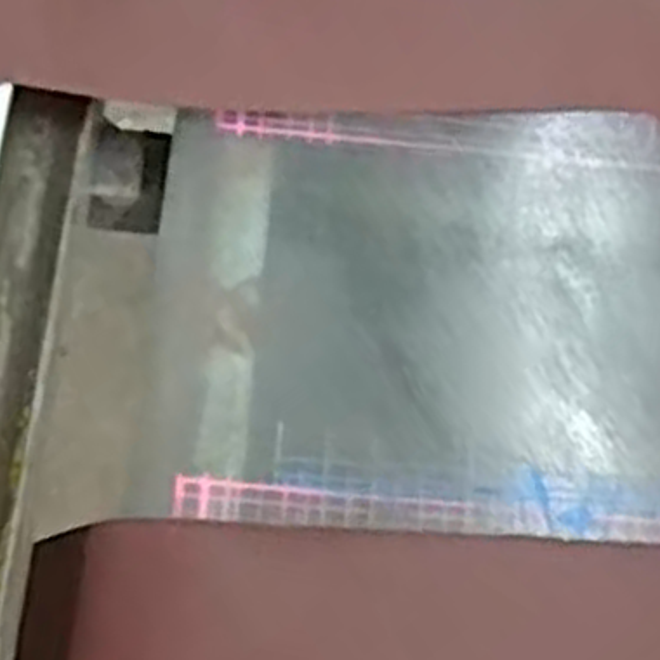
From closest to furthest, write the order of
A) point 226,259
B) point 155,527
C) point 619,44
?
1. point 155,527
2. point 226,259
3. point 619,44

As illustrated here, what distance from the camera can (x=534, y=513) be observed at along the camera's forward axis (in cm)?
52.0

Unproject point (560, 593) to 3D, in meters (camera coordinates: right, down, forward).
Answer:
(0.094, 0.107, 0.518)

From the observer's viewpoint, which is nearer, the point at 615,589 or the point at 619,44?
the point at 615,589

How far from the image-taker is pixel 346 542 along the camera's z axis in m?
0.514

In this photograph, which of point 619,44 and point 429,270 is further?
point 619,44

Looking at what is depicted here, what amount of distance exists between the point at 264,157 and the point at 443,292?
104mm

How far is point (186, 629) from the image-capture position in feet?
1.648

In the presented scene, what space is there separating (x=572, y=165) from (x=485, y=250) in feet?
0.202

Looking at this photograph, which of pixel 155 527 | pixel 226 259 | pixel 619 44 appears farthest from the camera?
pixel 619 44

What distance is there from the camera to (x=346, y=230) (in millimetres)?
570

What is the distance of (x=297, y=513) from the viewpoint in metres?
0.509

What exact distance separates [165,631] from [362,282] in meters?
0.171

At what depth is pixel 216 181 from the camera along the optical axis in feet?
1.866

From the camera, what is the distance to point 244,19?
0.604m

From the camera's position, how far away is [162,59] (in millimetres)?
588

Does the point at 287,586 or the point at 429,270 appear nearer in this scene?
the point at 287,586

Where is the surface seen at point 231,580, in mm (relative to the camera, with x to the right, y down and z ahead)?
(-39, 100, 507)

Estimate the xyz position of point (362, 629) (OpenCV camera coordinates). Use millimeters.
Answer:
(13, 121, 515)

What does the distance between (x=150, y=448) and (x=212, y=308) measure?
0.216 feet

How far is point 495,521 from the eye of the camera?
1.701ft

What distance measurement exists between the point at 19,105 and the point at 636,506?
12.39 inches

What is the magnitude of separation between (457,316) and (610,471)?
93mm
